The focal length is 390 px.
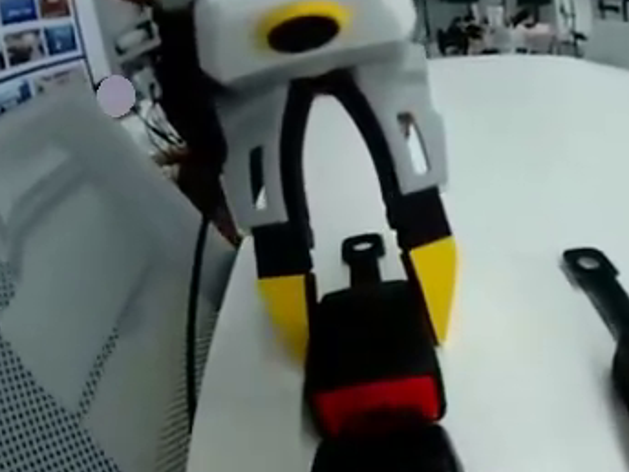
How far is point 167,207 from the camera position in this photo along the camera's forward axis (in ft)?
0.88

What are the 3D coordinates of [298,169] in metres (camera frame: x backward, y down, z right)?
(-0.173, -0.030, -0.007)

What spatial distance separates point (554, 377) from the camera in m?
0.13

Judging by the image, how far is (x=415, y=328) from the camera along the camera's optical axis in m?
0.14

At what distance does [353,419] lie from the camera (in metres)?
0.12

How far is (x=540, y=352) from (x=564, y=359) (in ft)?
0.04

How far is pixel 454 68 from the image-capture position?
41.15 inches

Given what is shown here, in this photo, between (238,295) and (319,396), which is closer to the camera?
(319,396)

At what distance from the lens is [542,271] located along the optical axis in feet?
0.63

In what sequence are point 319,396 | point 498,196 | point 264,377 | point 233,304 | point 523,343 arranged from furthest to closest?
point 498,196, point 233,304, point 264,377, point 523,343, point 319,396

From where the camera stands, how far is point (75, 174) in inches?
8.14

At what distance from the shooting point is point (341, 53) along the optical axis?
12.9 cm

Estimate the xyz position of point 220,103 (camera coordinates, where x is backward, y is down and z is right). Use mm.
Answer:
(-157, -58, -42)

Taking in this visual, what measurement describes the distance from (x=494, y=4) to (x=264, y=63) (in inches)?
251.50

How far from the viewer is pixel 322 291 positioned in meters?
0.23

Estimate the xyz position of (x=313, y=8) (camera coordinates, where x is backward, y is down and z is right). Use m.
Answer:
(-0.104, -0.070, -0.003)

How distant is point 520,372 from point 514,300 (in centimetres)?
4.9

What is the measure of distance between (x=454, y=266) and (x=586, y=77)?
3.290ft

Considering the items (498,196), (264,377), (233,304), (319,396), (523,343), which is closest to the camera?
(319,396)

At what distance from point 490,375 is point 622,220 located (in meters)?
0.18

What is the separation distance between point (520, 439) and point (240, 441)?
0.384 ft

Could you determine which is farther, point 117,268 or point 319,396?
point 117,268

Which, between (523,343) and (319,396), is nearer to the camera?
(319,396)
